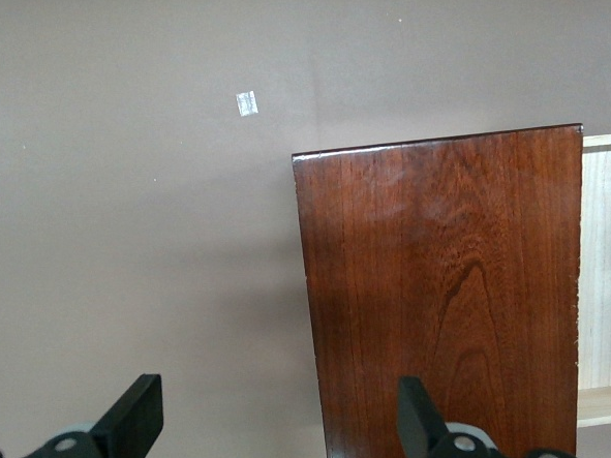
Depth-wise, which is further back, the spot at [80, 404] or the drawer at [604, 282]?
the spot at [80, 404]
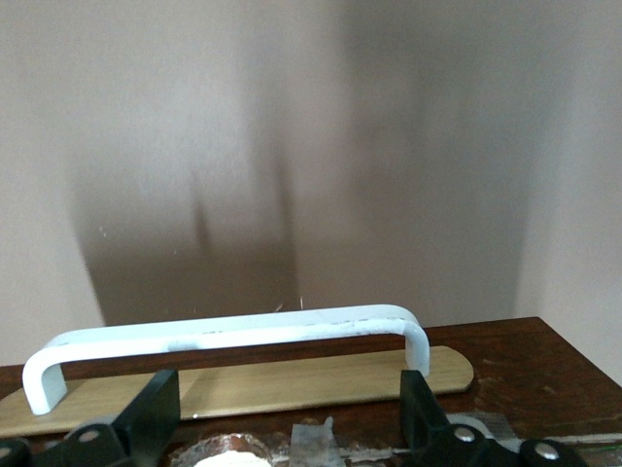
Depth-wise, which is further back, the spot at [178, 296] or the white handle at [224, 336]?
the spot at [178, 296]
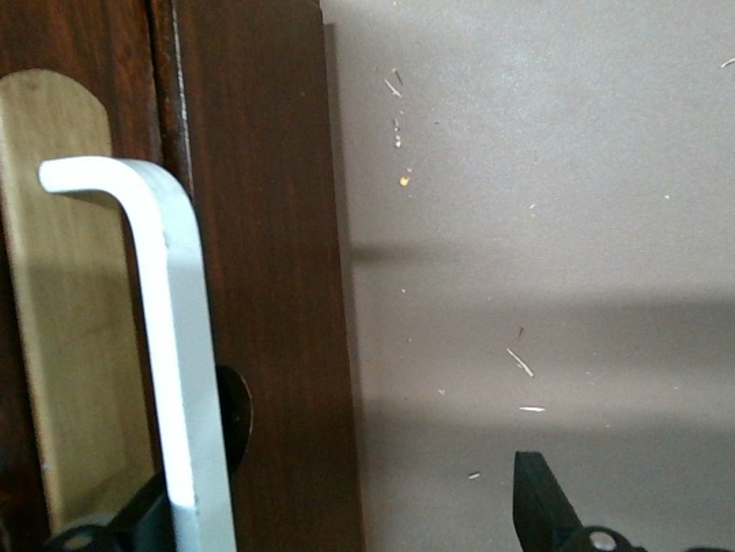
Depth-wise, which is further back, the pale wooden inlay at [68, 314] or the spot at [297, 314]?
the spot at [297, 314]
